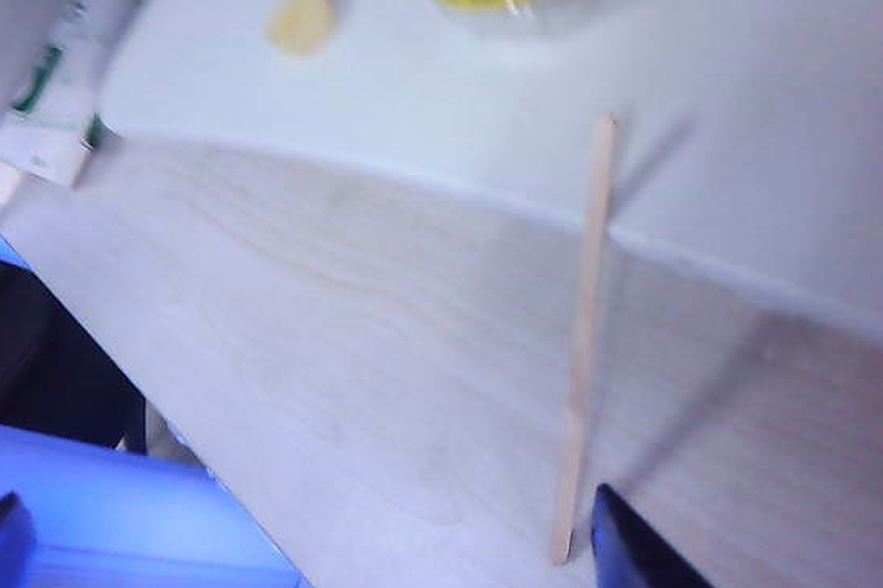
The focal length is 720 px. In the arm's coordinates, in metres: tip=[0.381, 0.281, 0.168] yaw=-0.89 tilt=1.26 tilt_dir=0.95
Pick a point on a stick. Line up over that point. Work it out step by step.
Stick: pixel (584, 341)
Where the gripper would land: below the picture
Gap right in the picture ≈ -0.023 m
Gap up in the picture ≈ 0.081 m
Picture right, in the arm's axes = (cos(yaw), sin(yaw)) = (cos(-0.89), sin(-0.89)) = (0.629, -0.777)
Picture up, in the arm's axes = (-sin(yaw), cos(yaw)) = (0.777, 0.629)
Move = gap right × picture right + gap up × picture up = -0.023 × (0.629, -0.777) + 0.081 × (0.777, 0.629) = (0.048, 0.069) m
New position = tip + move = (0.381, 0.281) + (0.048, 0.069) = (0.429, 0.350) m
Distance to move = √(0.048² + 0.069²) = 0.084 m
Already lined up (within 0.02 m)? 0.084 ≥ 0.02, so no
